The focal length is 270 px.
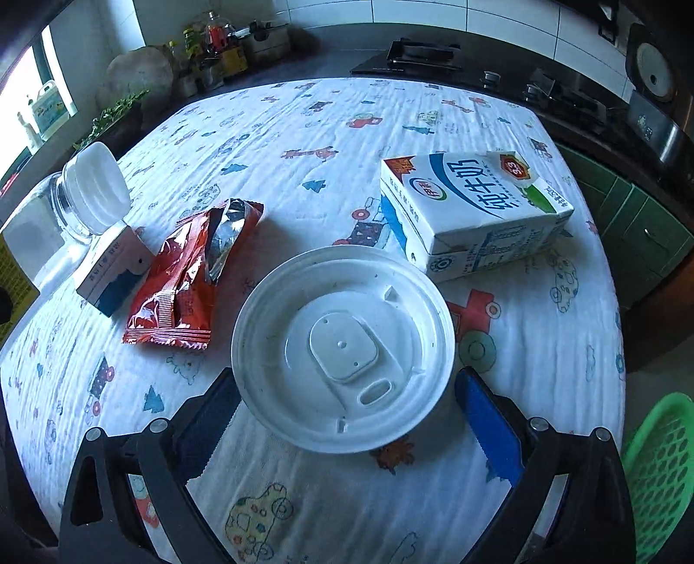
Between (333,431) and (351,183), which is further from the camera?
(351,183)

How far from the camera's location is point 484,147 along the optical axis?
0.687 ft

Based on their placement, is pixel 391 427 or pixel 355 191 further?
pixel 355 191

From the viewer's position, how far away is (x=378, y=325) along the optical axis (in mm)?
116

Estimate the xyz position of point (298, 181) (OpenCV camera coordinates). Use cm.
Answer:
(-3.7, -9.0, 19.5)

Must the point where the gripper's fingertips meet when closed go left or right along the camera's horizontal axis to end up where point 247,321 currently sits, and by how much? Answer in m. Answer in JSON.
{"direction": "left", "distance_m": 0.044}

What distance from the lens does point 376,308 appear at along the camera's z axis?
0.392ft

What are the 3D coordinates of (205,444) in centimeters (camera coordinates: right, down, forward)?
(-4.9, 5.2, 7.3)

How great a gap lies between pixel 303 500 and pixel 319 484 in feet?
0.04

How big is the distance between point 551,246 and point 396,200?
0.389ft

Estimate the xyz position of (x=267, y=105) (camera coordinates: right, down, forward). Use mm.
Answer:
(-118, -290, 319)

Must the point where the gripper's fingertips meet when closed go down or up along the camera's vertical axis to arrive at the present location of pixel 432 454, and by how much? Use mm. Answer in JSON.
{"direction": "down", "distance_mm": 32}

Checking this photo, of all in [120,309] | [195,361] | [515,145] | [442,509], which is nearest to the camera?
[442,509]

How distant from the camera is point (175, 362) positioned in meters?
0.13

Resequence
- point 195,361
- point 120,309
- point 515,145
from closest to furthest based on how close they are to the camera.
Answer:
point 195,361 → point 120,309 → point 515,145

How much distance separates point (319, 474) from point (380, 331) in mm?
69

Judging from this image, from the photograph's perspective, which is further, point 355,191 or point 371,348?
point 355,191

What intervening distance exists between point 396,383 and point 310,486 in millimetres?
60

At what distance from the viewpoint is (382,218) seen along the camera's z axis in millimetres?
165

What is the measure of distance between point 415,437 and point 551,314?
103mm

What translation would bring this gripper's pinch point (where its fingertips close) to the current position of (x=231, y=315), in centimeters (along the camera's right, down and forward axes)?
(-6.4, -2.6, 1.0)

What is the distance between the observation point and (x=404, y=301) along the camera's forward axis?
0.12 m

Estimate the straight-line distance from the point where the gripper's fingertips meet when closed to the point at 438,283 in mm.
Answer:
65

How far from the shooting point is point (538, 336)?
11.5cm

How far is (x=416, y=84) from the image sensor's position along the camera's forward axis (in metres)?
0.33

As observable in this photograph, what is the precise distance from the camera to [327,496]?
90 millimetres
